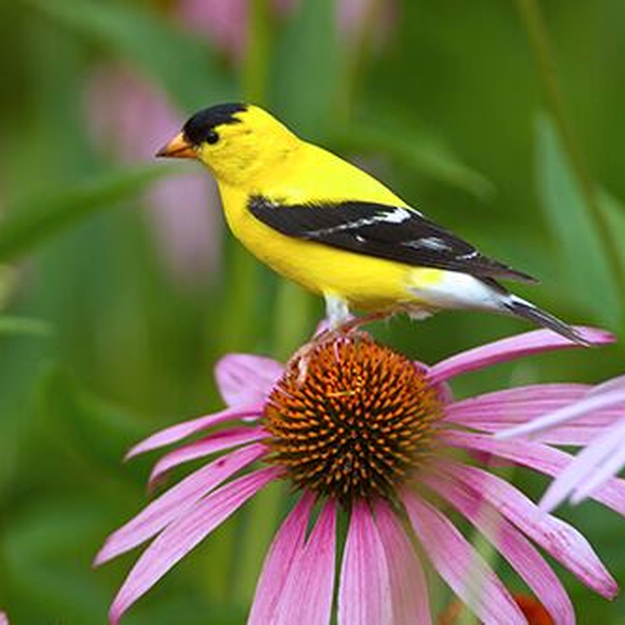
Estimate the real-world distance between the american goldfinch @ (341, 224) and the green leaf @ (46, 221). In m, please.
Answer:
approx 0.18 metres
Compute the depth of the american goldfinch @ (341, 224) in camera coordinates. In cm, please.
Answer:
The american goldfinch @ (341, 224) sits about 68 centimetres away.
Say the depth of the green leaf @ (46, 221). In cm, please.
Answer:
It's about 84 centimetres away.
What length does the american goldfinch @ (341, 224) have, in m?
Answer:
Looks like 0.11 metres.
